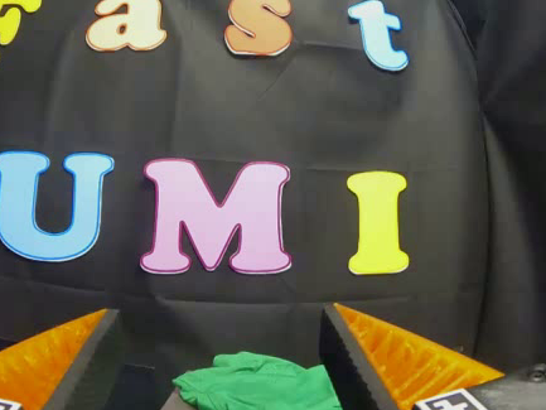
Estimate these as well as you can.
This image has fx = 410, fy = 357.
### I want to know how far point [367, 120] is from point [156, 338].
[A] 81 centimeters [B] 261 centimeters [C] 146 centimeters
[A] 81 centimeters

### Now find how far point [419, 104] is from point [202, 227].
[A] 69 centimeters [B] 18 centimeters [C] 36 centimeters [D] 135 centimeters
[A] 69 centimeters

### distance from point [293, 106] to point [252, 73]?
[A] 15 centimeters [B] 29 centimeters
[A] 15 centimeters

### How far is point [293, 106] from me, looking through this camera?
[A] 66 centimeters [B] 103 centimeters [C] 163 centimeters
[B] 103 centimeters

### What depth would a depth sensor at the camera report for point [156, 338]?
[A] 174 centimeters [B] 682 centimeters [C] 88 centimeters [D] 345 centimeters
[C] 88 centimeters

### So is point [202, 227] further from the camera than 70 centimeters, would you say?
[A] Yes [B] No
[A] Yes

### At what distance from the camera does point [252, 73] appear?
[A] 104 centimeters [B] 50 centimeters
[A] 104 centimeters

